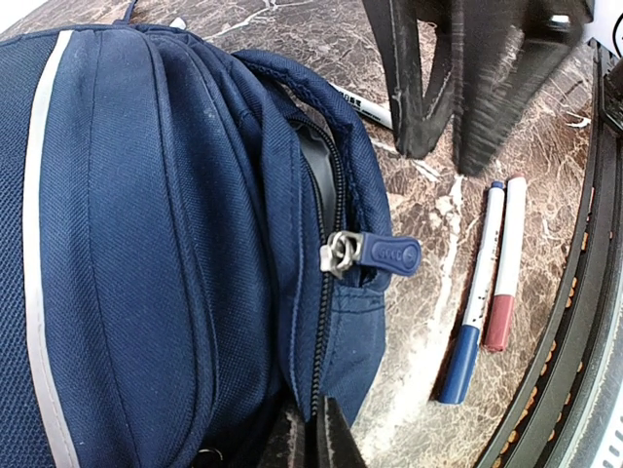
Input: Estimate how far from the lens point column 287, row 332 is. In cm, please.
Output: The camera is 8.8 cm from point column 287, row 332.
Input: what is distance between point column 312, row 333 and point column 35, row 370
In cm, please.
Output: About 7.8 cm, straight-line.
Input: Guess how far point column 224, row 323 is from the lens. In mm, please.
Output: Approximately 95 mm.
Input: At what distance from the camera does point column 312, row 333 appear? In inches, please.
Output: Around 3.5 in.
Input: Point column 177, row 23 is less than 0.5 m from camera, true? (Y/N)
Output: Y.
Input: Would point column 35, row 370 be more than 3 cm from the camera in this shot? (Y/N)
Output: Y.
